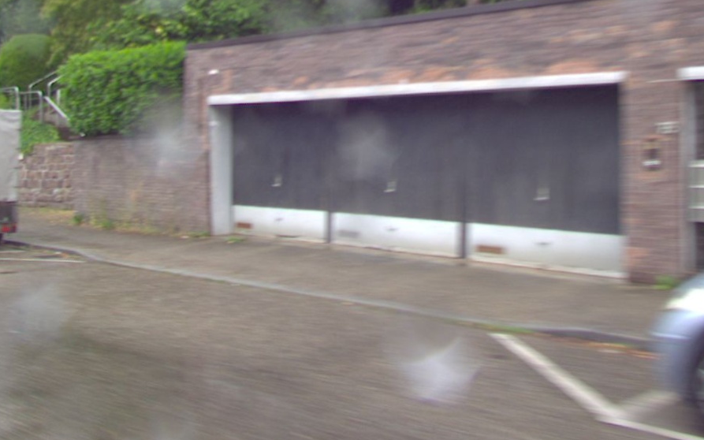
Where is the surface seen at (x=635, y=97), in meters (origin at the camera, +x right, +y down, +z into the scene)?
(3.19, -1.33, 8.69)

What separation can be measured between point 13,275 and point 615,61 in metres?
8.41

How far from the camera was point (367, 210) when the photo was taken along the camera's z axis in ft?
39.6

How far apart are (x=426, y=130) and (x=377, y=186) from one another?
127 cm

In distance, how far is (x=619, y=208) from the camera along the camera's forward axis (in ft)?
30.8

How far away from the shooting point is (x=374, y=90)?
1120 centimetres

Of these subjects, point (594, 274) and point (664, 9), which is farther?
point (594, 274)

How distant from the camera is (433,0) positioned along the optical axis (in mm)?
23657

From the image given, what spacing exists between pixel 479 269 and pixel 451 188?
1.17 metres

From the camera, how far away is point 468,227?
1092 cm

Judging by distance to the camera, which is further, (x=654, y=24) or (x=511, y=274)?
(x=511, y=274)

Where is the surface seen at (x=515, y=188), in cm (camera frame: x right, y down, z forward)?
(216, -41, 1032)

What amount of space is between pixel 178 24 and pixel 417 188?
912cm

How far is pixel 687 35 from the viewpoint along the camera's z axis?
8226mm

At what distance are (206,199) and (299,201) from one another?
1946mm

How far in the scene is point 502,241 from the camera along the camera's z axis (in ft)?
34.5

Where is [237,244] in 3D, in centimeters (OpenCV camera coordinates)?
(-201, 40, 1404)

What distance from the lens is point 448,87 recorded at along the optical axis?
407 inches

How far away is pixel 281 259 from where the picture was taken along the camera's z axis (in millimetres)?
12049

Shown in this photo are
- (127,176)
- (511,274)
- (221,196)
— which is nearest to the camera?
(511,274)

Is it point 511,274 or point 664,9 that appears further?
point 511,274

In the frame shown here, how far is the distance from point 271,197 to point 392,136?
2.88 meters

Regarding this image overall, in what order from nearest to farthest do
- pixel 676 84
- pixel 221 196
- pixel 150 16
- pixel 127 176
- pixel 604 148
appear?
pixel 676 84
pixel 604 148
pixel 221 196
pixel 127 176
pixel 150 16
